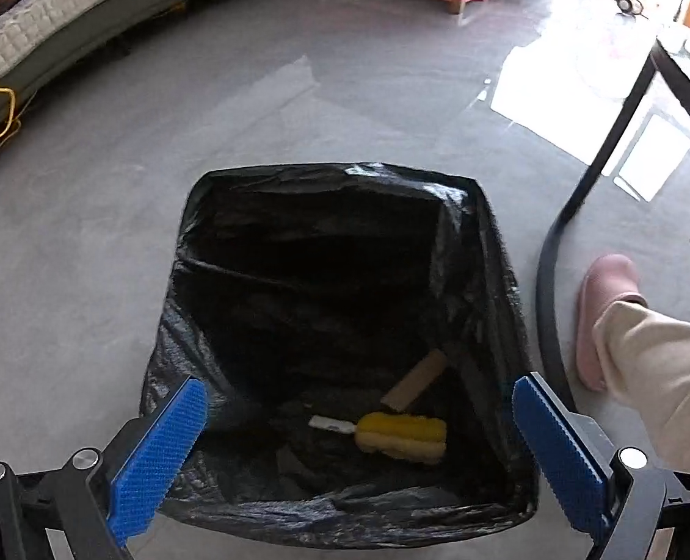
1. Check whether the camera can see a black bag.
Yes
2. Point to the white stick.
x=332, y=425
